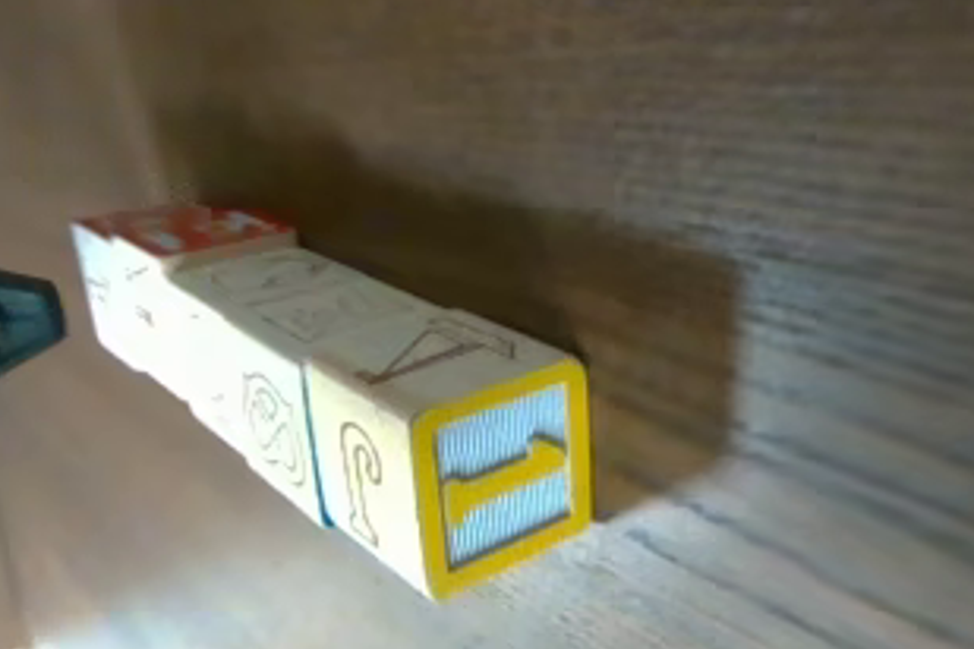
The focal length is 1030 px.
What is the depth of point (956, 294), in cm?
10.2
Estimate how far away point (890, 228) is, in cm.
10.6
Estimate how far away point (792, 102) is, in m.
0.110
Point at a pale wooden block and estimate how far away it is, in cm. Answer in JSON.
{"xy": [442, 398], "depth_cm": 13.8}
